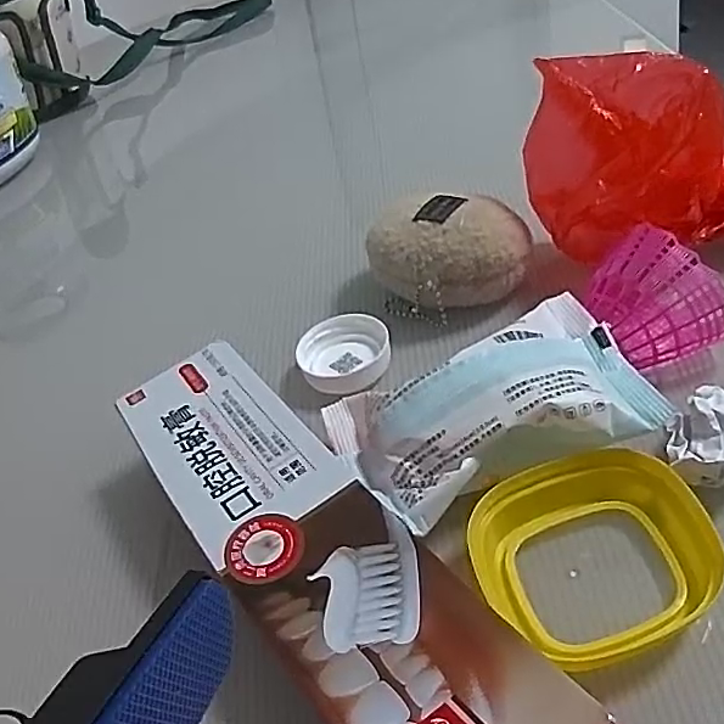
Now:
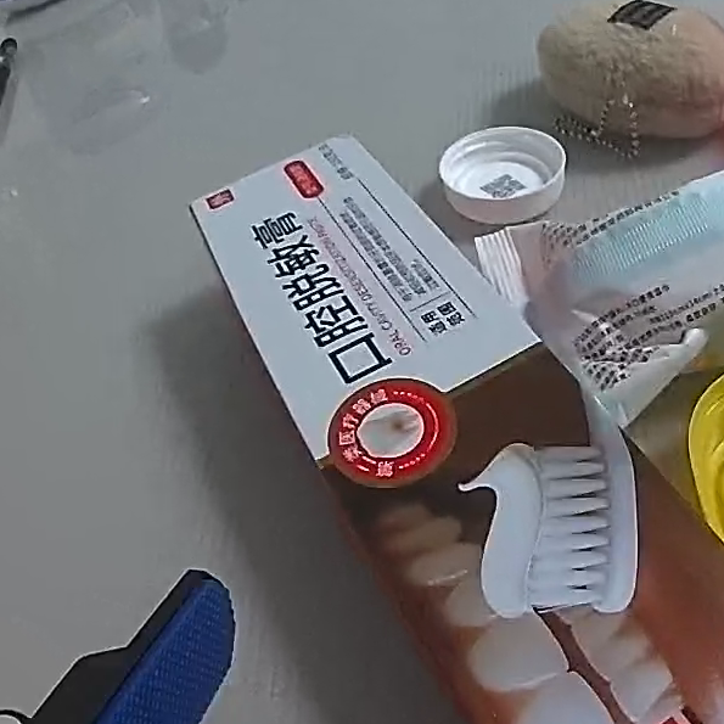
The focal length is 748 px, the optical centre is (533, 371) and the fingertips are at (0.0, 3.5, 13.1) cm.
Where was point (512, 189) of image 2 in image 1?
[352, 364]
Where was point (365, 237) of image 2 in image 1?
[239, 419]
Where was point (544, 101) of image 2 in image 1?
[376, 286]
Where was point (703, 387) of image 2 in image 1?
[478, 498]
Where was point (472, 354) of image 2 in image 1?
[312, 494]
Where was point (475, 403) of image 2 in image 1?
[314, 525]
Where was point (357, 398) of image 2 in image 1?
[240, 530]
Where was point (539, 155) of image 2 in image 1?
[371, 334]
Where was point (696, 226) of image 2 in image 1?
[463, 385]
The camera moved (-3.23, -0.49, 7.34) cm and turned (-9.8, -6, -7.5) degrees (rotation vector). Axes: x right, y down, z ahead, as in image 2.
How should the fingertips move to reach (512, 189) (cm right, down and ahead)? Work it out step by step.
In image 1: (352, 364)
Lens distortion: small
Without the rotation = (352, 364) rotated by (9.8, 6, 7.5) degrees = (441, 218)
Disparity in x = 441 - 512 = -71 px
Pixels from centre = 441 - 533 = -92 px
Depth = (focal length * move right - pixels from centre * move ahead) / disparity = (748 * (-3.23) - (-92) * 7.34) / (-71) = (-2416.04 - (-675.28)) / (-71) = -1740.76 / (-71) = 24.5 cm
Right of the camera = (x - centre x) * depth / focal length = (512 - 533) * 24.5 / 748 = -0.7 cm
Down from the camera = (y - centre y) * depth / focal length = (189 - 371) * 24.5 / 748 = -6.0 cm
From the fingertips = (right, down, depth) - fingertips = (-0.7, -6.0, 24.5) - (0.0, 3.5, 13.1) = (-0.7, -9.5, 11.4) cm
Would closing now pinch that exact spot? no
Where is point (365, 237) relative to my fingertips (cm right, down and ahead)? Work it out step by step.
In image 1: (239, 419)
Lens distortion: too large to triangulate
Depth by eye: about 17.5 cm
Right of the camera = (x - centre x) * depth / focal length = (365 - 533) * 17.5 / 748 = -3.9 cm
Down from the camera = (y - centre y) * depth / focal length = (237 - 371) * 17.5 / 748 = -3.1 cm
From the fingertips = (right, down, depth) - fingertips = (-3.9, -3.1, 17.5) - (0.0, 3.5, 13.1) = (-3.9, -6.6, 4.4) cm
Would closing now pinch that exact spot? no
